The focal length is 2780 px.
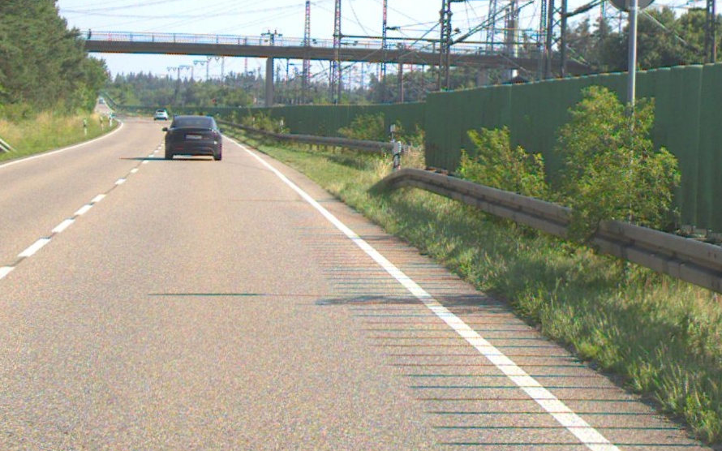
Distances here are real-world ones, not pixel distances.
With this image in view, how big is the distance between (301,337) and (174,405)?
14.7 ft

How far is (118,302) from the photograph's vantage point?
22.1 m

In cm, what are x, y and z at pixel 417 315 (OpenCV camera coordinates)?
(43, 67, 2116)

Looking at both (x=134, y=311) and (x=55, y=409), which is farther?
(x=134, y=311)

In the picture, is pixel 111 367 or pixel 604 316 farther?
pixel 604 316

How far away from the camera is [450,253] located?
29.8 metres

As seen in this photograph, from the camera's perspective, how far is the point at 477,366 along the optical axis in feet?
55.6

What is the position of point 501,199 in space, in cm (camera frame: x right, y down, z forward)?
(171, -31, 3403)

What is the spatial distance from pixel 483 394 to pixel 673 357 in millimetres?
1621

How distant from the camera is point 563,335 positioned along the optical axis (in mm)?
19359

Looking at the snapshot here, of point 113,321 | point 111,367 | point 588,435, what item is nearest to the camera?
point 588,435

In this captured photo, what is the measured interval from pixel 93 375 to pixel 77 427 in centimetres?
250

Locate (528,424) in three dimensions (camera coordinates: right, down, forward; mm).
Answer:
(828, 980, 13862)

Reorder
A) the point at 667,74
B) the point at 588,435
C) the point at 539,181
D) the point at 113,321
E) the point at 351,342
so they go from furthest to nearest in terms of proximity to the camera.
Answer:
the point at 539,181 → the point at 667,74 → the point at 113,321 → the point at 351,342 → the point at 588,435

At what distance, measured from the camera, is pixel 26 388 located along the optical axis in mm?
15162

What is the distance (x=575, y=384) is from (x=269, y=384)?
1.77 m

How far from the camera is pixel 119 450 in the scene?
41.1ft

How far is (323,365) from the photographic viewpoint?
16820 mm

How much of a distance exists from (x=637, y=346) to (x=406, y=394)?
2.44 meters

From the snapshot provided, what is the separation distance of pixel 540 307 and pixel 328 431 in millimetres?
8318

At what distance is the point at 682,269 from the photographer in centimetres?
2009

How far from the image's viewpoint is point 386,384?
15678mm
